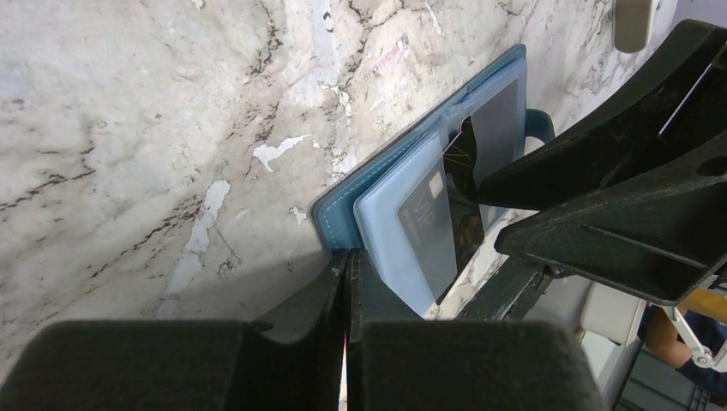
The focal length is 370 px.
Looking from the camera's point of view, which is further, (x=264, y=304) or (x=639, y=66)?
(x=639, y=66)

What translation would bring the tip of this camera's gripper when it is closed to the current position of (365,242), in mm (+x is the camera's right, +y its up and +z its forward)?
(7, 5, 0)

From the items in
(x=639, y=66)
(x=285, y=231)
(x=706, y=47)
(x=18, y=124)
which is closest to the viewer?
(x=18, y=124)

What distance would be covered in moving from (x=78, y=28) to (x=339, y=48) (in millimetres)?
69

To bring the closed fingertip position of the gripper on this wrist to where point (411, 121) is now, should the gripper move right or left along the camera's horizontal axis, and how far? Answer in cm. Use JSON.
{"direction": "right", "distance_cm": 2.6}

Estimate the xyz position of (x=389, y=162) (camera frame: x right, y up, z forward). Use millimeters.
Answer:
(9, 19, 151)

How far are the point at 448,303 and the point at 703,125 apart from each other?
16.3 cm

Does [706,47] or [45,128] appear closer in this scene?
[45,128]

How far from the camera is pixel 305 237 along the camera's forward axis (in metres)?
0.136

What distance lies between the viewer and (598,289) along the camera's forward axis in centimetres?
69.3

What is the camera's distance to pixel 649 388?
2042 mm

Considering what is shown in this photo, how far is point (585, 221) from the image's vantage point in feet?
0.507

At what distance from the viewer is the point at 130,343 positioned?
0.032 m

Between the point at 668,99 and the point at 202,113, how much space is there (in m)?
0.197

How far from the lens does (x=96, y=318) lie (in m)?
0.093

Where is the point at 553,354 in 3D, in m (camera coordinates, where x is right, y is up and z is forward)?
(0.016, -0.012, 0.032)

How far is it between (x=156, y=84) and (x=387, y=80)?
0.081 meters

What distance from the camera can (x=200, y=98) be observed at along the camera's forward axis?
94 millimetres

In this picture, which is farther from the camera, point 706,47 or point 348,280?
point 706,47

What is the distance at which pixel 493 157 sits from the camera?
0.206 m

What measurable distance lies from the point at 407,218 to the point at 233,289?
77mm

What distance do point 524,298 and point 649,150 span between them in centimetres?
23.3

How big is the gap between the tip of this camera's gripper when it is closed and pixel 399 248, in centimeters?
2.6

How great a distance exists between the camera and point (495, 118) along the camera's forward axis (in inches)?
7.75

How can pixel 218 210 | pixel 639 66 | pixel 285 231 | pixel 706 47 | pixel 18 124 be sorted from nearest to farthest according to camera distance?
pixel 18 124 < pixel 218 210 < pixel 285 231 < pixel 706 47 < pixel 639 66

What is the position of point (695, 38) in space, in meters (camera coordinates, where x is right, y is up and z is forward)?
(0.142, 0.074, 0.160)

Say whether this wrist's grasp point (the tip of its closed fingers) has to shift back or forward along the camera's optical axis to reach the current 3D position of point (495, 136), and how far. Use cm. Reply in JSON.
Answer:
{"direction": "forward", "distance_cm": 5.2}
